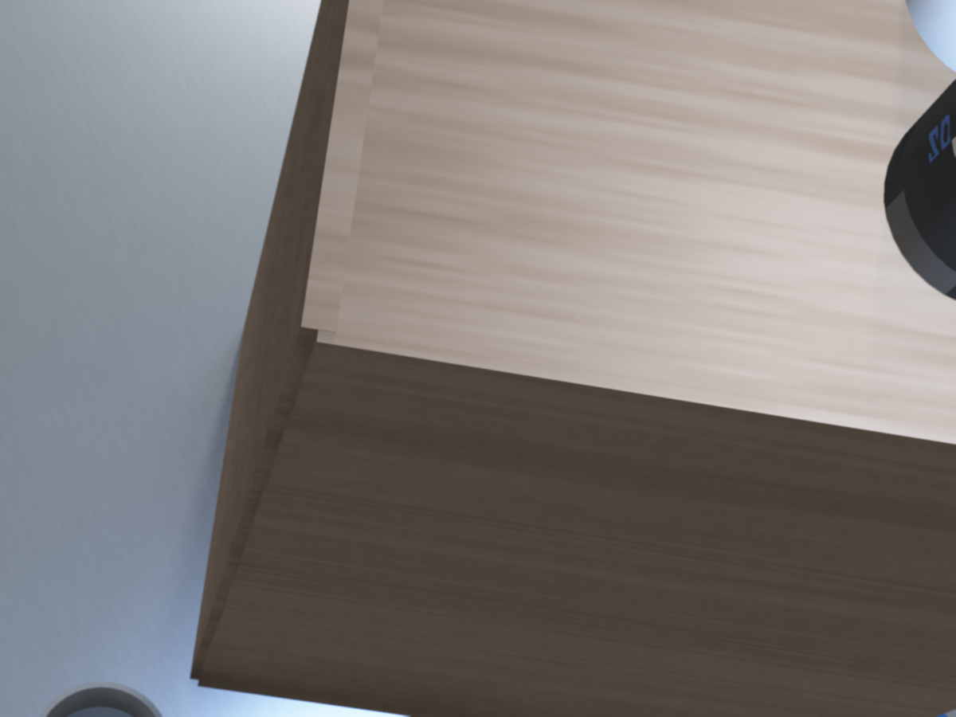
### How far off is the spot at <727, 0> from whoever took this picture? No need to be exact. Say it as you would aloud.
seventy-five centimetres

### What distance is there between the spot at <178, 689> and the spot at <142, 712>? No need to be exact. Say it as you would aloud.
five centimetres

### Give me the range from the camera to the spot at <142, 712>. No need to be exact. Say it as you would aloud.
one hundred thirty-four centimetres

### Estimate how far the spot at <951, 713> lies from the spot at <166, 511> in the physical scene. No need to be exact. Say it as you would aloud.
forty-seven centimetres

### Which has the lower depth value, the spot at <228, 401> or the spot at <345, 183>?
the spot at <345, 183>

### How long would a straight line from the spot at <345, 183> to the spot at <228, 401> be? No need to be exact. Say it as you would aloud.
seventy-three centimetres

### Estimate the camera's range to the spot at <178, 689>. No need to be exact. Say it as you would aloud.
one hundred forty centimetres

